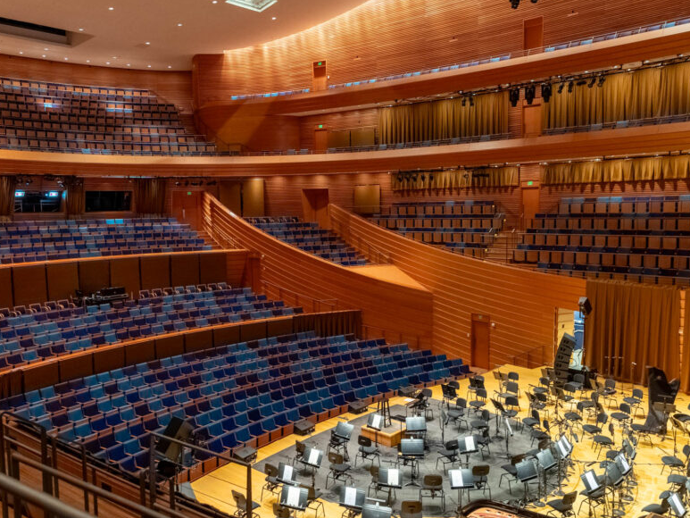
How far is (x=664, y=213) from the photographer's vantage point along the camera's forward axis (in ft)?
46.7

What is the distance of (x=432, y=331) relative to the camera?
50.6ft

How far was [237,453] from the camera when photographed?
26.5ft

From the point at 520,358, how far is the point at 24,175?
1448cm

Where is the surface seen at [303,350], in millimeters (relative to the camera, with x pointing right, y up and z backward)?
(-922, -1993, -13070)

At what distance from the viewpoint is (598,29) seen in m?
15.4

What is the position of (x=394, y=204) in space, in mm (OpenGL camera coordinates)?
(1594, 1744, -19710)

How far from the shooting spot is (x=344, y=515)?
726cm

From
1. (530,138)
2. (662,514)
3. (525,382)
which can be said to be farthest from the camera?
(530,138)

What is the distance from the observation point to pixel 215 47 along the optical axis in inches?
792

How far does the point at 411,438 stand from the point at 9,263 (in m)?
9.78

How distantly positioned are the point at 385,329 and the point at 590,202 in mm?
6094

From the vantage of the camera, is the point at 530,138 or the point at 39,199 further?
the point at 39,199

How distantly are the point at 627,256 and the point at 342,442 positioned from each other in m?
8.18

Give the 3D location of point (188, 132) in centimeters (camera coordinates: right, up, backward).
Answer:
(-561, 453, -2132)

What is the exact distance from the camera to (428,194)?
62.7 ft

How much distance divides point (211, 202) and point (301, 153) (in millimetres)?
3388

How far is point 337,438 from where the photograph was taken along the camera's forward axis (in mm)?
8642

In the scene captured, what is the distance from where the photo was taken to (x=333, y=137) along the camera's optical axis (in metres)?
20.8

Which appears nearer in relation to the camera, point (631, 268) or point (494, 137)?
point (631, 268)

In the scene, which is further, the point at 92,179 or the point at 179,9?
the point at 92,179

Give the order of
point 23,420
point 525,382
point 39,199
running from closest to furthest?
point 23,420, point 525,382, point 39,199

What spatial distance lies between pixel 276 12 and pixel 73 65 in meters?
8.20
